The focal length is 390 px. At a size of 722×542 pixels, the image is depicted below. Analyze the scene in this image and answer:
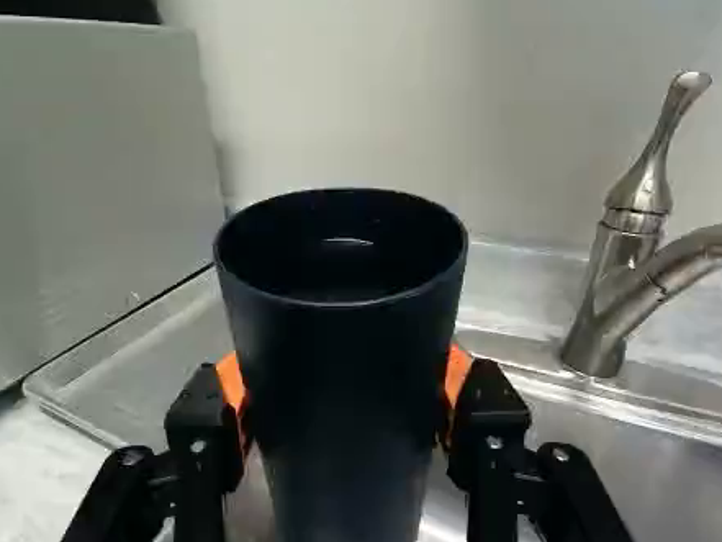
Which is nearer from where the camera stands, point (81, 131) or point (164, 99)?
point (81, 131)

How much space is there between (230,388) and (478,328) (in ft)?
1.29

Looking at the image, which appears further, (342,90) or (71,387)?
(342,90)

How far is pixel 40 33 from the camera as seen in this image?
31.0 centimetres

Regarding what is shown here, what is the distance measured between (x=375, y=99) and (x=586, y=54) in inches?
8.74

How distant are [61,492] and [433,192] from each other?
1.549ft

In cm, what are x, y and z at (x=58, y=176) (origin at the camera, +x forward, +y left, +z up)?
(34.4, 27.8, 8.7)

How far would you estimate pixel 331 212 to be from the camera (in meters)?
0.16

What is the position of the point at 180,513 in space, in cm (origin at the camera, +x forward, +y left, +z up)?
(10.0, 4.7, -6.4)

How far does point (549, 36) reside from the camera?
15.59 inches

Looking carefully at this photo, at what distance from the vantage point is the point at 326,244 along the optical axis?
0.17 metres

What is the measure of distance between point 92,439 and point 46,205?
21.2 cm

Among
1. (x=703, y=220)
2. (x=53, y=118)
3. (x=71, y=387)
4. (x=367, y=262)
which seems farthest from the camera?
(x=703, y=220)

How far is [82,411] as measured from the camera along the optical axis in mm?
345

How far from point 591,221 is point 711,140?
0.12 metres

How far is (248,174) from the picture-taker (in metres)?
0.60

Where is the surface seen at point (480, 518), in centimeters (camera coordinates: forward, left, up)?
(10.1, -3.1, -6.4)

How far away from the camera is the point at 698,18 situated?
1.153 feet

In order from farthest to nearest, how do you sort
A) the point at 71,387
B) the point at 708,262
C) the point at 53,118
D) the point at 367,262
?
the point at 71,387 → the point at 53,118 → the point at 708,262 → the point at 367,262

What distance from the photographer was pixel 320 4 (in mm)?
460

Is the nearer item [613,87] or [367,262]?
[367,262]

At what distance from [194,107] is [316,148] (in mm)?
162

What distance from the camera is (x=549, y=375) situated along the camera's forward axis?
397 mm
